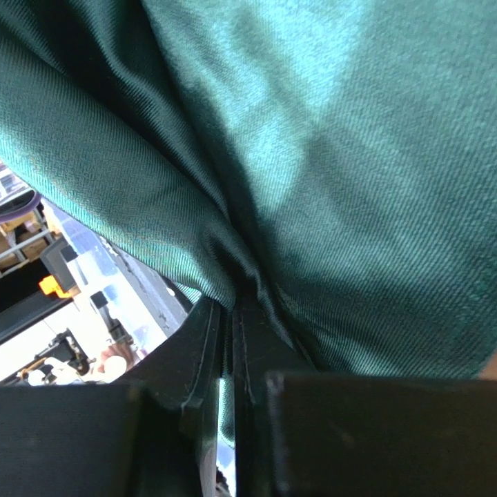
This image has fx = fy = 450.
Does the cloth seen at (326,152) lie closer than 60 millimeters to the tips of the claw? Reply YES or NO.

NO

